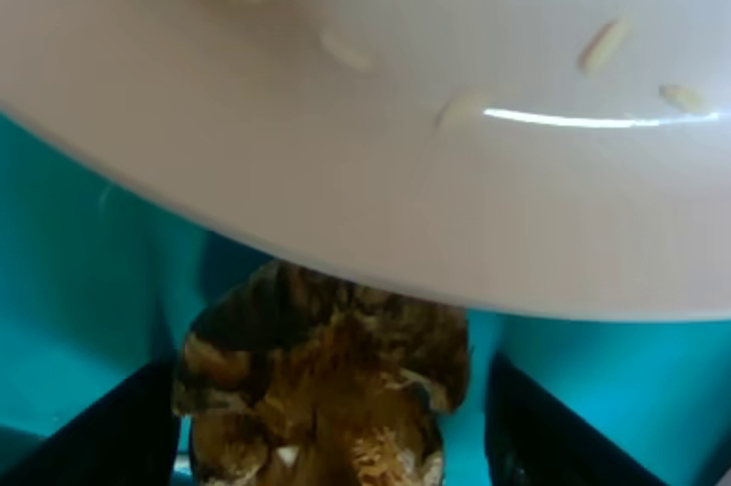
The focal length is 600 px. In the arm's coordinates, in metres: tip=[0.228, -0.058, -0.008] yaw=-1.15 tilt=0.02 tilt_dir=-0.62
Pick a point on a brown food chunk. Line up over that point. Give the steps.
Brown food chunk: at (324, 390)
Going straight down, the gripper lands at: (329, 385)
Offset right in the image ≈ -0.001 m
Offset up in the image ≈ 0.016 m
Image right, in the arm's axes = (cos(yaw), sin(yaw)) = (cos(-1.15), sin(-1.15)) = (0.408, -0.913)
Image up, in the arm's axes = (-sin(yaw), cos(yaw)) = (0.913, 0.408)
Move = offset right × image right + offset up × image up = -0.001 × (0.408, -0.913) + 0.016 × (0.913, 0.408) = (0.014, 0.007) m
Target = tip + move = (0.228, -0.058) + (0.014, 0.007) = (0.242, -0.051) m
Distance to move = √(0.014² + 0.007²) = 0.016 m
Lined up before moving (within 0.02 m)? 0.016 < 0.02, so yes
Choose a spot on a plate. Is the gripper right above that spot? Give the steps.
Plate: at (483, 180)
Going straight down, the gripper lands at: (329, 385)
Offset right in the image ≈ 0.017 m
Offset up in the image ≈ 0.043 m
Image right, in the arm's axes = (cos(yaw), sin(yaw)) = (cos(-1.15), sin(-1.15)) = (0.408, -0.913)
Image up, in the arm's axes = (-sin(yaw), cos(yaw)) = (0.913, 0.408)
Move = offset right × image right + offset up × image up = 0.017 × (0.408, -0.913) + 0.043 × (0.913, 0.408) = (0.046, 0.002) m
Target = tip + move = (0.228, -0.058) + (0.046, 0.002) = (0.274, -0.056) m
Distance to move = √(0.046² + 0.002²) = 0.046 m
Lined up (within 0.02 m)? 0.046 ≥ 0.02, so no
